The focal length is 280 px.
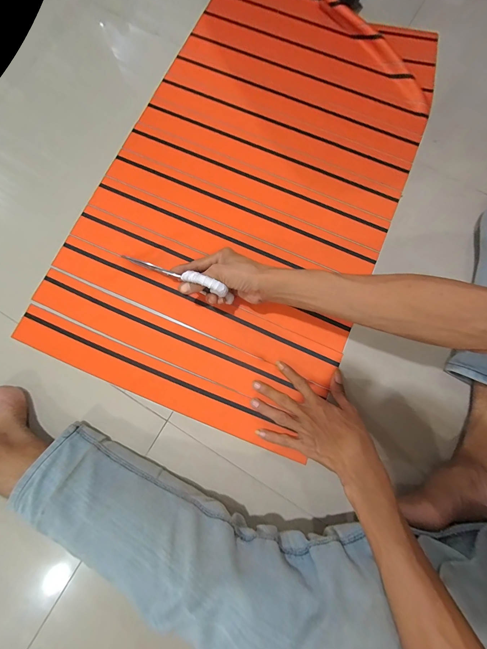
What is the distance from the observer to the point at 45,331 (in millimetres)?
446

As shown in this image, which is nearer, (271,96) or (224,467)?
(224,467)

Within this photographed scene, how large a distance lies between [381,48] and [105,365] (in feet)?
2.45

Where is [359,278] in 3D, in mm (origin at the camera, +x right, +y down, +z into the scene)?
(141, -59, 328)

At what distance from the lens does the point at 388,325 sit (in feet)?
1.07

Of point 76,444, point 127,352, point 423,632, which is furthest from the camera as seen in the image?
point 127,352

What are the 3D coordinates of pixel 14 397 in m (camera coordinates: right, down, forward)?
(-0.332, 0.102, 0.415)

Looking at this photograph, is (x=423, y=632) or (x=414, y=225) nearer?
(x=423, y=632)

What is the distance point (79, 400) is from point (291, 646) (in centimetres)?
37.9

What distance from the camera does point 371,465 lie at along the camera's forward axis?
12.93 inches

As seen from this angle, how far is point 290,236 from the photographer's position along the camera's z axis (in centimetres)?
45.5

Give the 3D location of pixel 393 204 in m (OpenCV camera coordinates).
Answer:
(0.260, -0.211, 0.457)

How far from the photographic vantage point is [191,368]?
0.44 meters

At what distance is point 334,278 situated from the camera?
333mm

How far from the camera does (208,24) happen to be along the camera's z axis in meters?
0.49

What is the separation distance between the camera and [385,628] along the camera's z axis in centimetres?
29.4

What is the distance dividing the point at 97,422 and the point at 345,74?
29.49 inches

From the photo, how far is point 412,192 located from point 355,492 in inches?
18.60

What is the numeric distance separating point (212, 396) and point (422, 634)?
31.0 cm

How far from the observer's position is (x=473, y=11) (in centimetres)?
49.7

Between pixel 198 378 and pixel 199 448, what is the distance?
100mm

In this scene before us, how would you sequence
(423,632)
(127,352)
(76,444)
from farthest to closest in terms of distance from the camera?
(127,352), (76,444), (423,632)

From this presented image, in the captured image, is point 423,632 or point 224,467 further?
point 224,467
